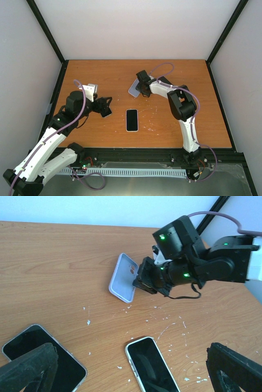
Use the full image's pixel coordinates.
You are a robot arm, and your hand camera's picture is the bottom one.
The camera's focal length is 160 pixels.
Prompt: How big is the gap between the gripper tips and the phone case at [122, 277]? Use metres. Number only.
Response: 0.378

